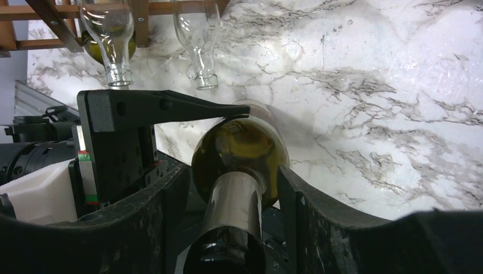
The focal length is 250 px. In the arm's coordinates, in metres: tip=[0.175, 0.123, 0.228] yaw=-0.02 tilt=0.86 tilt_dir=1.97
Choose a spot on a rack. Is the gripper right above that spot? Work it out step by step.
Rack: pixel (59, 15)
Spot straight below the gripper: (252, 161)
Error right in the picture: about -0.267 m
Error up in the picture: about 0.154 m
Picture right, in the arm's axes = (cos(yaw), sin(yaw)) = (cos(-0.02), sin(-0.02)) = (1.000, -0.020)
Picture up, in the arm's axes = (-sin(yaw), cos(yaw)) = (0.020, 1.000)
Move = error right * picture right + error up * picture up = -0.267 * (1.000, -0.020) + 0.154 * (0.020, 1.000) = (-0.264, 0.159) m
Target = tip + move = (0.175, 0.123) + (-0.264, 0.159) = (-0.089, 0.282) m
Distance to move = sqrt((-0.264)^2 + 0.159^2) = 0.308 m
Lined up (within 0.02 m)? 0.308 >= 0.02, so no
